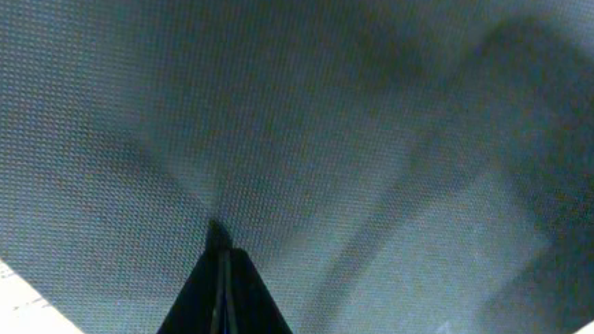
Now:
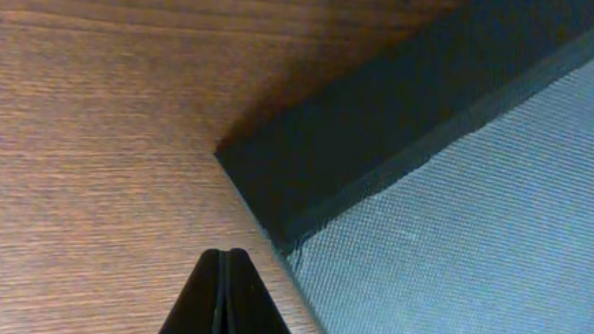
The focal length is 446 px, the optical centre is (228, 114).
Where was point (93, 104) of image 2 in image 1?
out of view
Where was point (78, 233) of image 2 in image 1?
out of view
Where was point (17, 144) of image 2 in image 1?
out of view
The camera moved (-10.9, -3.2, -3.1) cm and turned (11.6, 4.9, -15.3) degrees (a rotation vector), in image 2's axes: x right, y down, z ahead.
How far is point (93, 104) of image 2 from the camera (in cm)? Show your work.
In image 1: out of view, so can't triangulate
Depth ≈ 16.4 cm
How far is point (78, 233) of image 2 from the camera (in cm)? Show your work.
In image 1: out of view, so can't triangulate
Depth ≈ 17.0 cm
